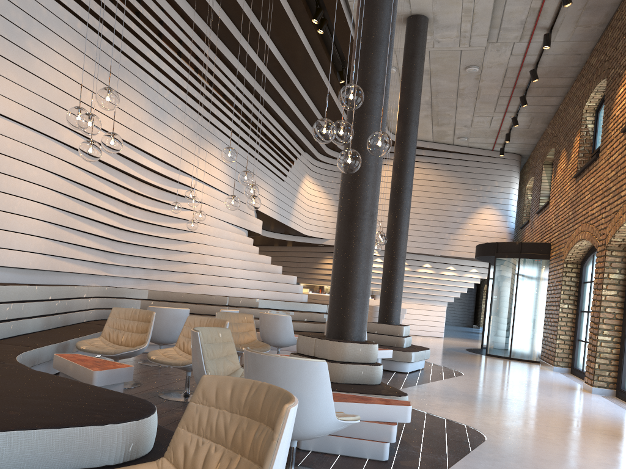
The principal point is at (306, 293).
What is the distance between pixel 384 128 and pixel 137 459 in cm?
382

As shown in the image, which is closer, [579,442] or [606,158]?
[579,442]

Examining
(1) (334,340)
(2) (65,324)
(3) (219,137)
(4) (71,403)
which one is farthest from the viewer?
(3) (219,137)

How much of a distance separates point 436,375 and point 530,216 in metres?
9.35

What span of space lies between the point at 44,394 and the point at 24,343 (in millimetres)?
3181

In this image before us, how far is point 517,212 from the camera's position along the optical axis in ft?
62.0

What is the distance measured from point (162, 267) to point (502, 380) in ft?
19.4

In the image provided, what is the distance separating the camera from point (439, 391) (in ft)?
22.9

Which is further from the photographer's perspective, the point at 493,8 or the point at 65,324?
the point at 493,8

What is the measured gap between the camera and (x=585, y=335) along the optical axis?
10.1 metres

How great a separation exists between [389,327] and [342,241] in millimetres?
4341

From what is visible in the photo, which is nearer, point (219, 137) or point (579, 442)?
point (579, 442)

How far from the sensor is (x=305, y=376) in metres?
2.85

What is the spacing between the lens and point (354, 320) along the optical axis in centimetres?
488

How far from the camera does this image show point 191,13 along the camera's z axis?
8.45 meters

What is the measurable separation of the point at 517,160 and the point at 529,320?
6.93m

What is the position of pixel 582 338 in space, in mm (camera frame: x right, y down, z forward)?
(5304, 882, 10351)

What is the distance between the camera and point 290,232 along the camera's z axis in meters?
16.5

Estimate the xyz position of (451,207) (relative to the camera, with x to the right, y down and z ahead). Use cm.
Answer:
(459, -271, 1708)

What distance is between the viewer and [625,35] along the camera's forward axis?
8173mm

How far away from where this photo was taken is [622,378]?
25.8 feet

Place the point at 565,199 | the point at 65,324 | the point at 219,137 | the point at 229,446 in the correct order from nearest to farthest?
1. the point at 229,446
2. the point at 65,324
3. the point at 219,137
4. the point at 565,199

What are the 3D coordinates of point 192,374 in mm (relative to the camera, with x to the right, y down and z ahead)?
(-1387, 986, 6532)
